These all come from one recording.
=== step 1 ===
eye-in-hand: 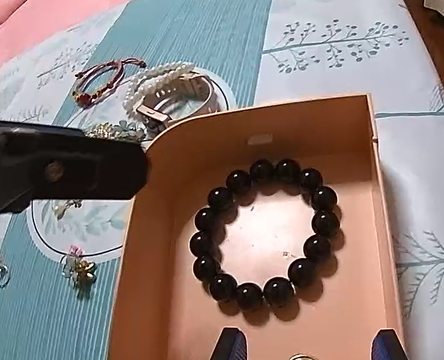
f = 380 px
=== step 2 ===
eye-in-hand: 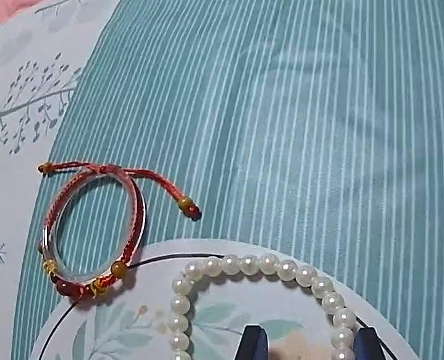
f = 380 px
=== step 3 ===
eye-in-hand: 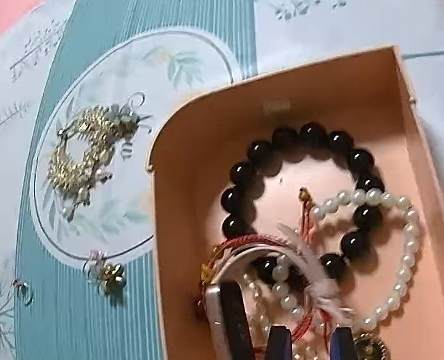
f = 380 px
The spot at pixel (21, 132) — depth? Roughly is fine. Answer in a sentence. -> It's 36 cm away.
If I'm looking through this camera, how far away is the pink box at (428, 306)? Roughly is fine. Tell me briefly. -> Looks like 15 cm.
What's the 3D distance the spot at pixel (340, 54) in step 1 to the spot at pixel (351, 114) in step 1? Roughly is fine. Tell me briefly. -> Roughly 12 cm.
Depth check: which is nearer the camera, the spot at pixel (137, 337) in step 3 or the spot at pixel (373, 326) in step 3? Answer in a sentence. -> The nearer one is the spot at pixel (373, 326) in step 3.
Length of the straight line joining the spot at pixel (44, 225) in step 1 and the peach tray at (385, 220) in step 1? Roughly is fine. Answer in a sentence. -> I'd say 26 cm.
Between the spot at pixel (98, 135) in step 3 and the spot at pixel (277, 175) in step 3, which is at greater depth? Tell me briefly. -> The spot at pixel (98, 135) in step 3.
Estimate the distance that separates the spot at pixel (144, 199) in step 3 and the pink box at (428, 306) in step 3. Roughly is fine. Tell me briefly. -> About 18 cm, straight-line.
